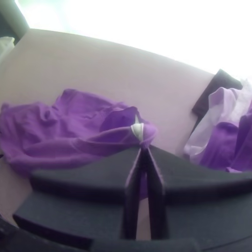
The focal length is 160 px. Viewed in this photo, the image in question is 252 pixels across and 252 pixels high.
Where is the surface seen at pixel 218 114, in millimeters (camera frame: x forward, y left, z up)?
(289, -189, 20)

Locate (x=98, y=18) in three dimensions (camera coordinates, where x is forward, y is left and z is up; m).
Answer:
(0.544, 0.128, 0.433)

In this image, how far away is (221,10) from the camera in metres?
0.290

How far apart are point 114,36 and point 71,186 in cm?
57.7

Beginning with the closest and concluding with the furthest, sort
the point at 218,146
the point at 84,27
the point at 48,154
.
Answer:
the point at 218,146, the point at 48,154, the point at 84,27

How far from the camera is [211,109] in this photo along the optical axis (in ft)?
1.064

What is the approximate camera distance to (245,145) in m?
0.160

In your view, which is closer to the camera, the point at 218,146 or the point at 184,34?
the point at 218,146

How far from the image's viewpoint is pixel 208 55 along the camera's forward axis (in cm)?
41.8

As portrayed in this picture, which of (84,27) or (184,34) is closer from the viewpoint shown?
(184,34)

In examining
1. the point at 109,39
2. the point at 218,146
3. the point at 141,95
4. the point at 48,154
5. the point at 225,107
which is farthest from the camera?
the point at 109,39

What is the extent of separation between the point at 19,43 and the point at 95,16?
1.480 ft

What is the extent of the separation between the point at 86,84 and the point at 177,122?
0.279m

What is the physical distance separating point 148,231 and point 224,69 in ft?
1.614

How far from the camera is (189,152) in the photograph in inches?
12.97

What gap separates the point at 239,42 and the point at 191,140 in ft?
1.128

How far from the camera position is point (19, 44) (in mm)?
614

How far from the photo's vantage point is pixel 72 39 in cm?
53.6

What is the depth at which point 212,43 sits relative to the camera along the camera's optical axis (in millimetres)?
410

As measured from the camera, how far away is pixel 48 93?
47.6 centimetres

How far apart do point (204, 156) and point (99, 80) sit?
13.78 inches

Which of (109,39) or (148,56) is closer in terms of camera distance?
(148,56)

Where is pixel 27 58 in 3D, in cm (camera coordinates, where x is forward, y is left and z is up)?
(56.0, 44.6, 27.4)
